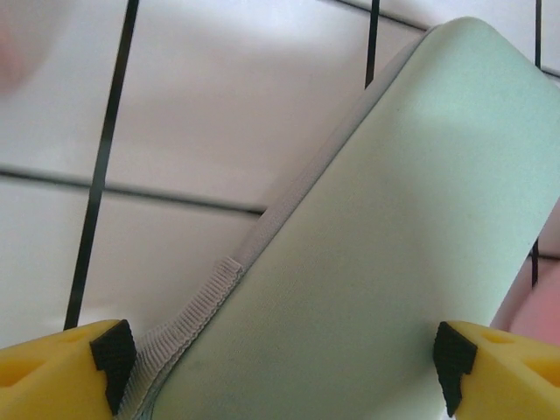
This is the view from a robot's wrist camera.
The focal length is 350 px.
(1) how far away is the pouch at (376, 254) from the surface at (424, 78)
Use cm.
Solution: ~5.9 centimeters.
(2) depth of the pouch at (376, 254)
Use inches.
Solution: ~3.9 inches.
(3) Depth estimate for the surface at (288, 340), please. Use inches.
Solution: ~3.6 inches.
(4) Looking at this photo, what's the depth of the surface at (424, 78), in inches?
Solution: ~4.3 inches.
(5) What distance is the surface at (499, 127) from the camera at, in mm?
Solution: ~113 millimeters.
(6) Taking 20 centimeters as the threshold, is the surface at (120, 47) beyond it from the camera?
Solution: No.
